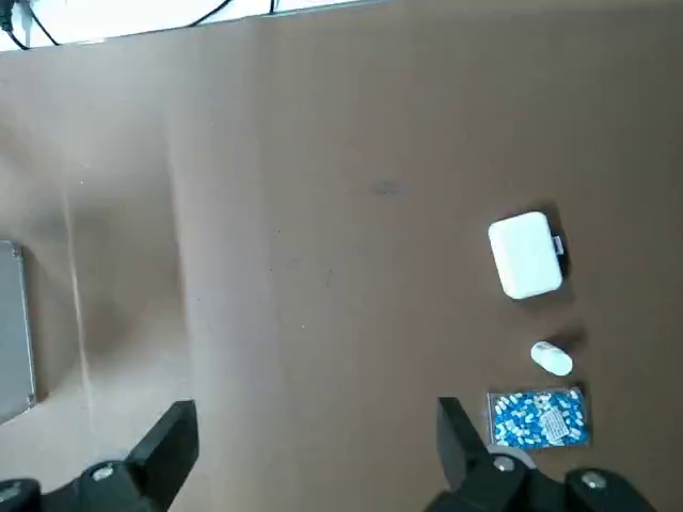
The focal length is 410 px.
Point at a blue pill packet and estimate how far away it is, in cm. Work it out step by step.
Location: (546, 418)
Edges: (490, 422), (586, 416)
Size in pixels = √((586 − 490)² + (422 − 416)²) = 96 px
Physical size ≈ 13.3 cm
Depth = focal length × physical size ÷ size in pixels = 410 × 13.3 ÷ 96 = 56.8 cm
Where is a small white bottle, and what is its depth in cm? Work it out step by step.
Location: (551, 357)
Edges: (534, 346), (570, 371)
Size in pixels = √((570 − 534)² + (371 − 346)²) = 44 px
Physical size ≈ 5.8 cm
Depth = focal length × physical size ÷ size in pixels = 410 × 5.8 ÷ 44 = 54.0 cm
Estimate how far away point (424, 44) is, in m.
0.57
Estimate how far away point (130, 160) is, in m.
0.60
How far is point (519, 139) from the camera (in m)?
0.57
